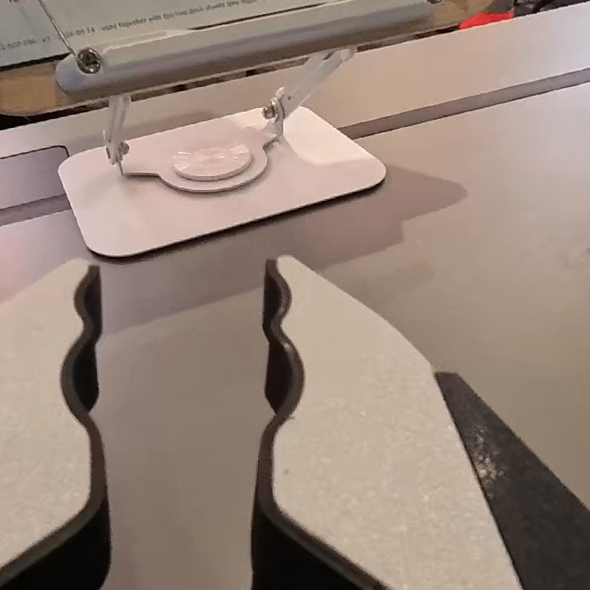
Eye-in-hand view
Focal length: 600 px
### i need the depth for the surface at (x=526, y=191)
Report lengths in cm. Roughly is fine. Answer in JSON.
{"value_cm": 44}

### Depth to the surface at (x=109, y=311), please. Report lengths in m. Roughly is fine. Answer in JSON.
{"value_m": 0.34}

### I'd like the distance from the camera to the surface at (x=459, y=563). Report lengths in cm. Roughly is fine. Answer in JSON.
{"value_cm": 7}

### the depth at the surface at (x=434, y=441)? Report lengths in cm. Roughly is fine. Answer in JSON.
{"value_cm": 9}

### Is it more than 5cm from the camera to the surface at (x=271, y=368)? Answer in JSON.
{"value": true}

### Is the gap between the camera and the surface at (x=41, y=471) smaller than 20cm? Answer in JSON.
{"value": true}

